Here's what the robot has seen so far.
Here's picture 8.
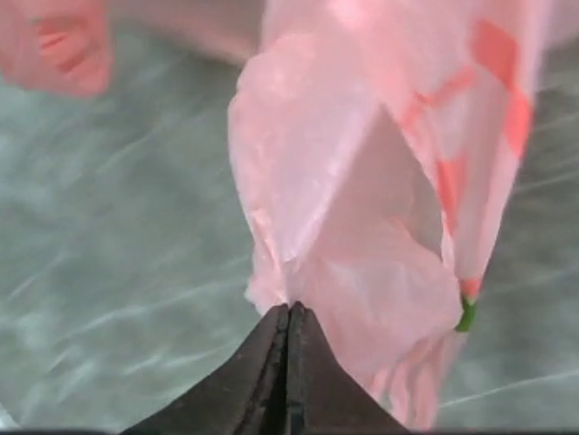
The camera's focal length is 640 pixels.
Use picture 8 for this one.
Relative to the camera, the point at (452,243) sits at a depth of 0.185 m.
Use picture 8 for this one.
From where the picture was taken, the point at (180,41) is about 0.273 m away.
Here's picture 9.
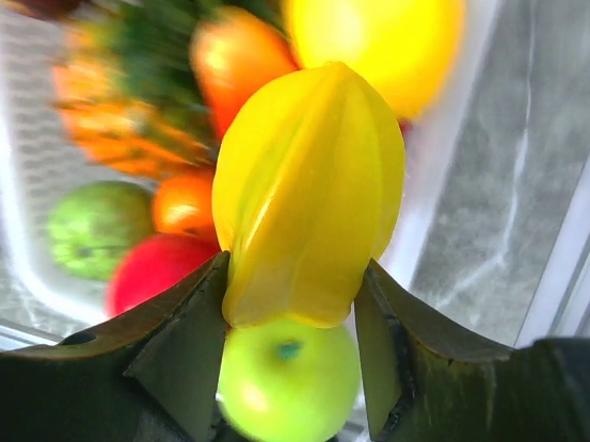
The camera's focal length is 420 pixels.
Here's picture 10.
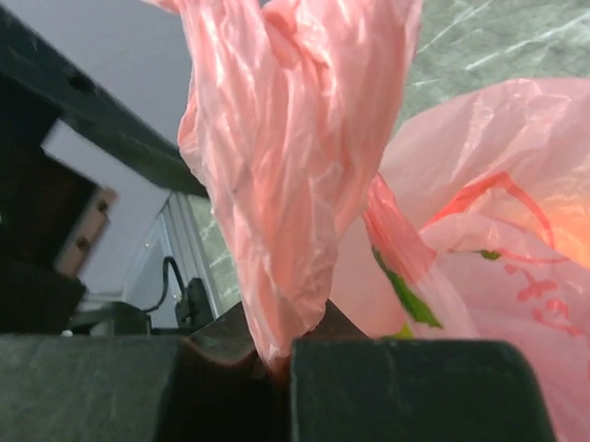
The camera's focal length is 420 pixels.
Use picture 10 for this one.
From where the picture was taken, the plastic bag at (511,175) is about 0.229 m away.
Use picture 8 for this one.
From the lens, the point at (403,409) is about 0.189 m away.
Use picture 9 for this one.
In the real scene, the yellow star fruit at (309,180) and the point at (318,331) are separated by 0.124 m, point to point.
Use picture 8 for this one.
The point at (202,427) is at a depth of 0.079 m.
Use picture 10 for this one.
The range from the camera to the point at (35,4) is 0.457 m.
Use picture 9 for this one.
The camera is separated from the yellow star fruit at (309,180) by 0.111 m.
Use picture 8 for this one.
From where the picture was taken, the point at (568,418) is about 0.241 m away.
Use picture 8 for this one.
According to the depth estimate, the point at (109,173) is 0.301 m from the camera.
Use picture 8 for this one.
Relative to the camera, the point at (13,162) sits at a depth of 0.321 m.
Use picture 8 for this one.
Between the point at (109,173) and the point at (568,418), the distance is 0.225 m.
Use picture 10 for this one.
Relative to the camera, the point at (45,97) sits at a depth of 0.152 m.
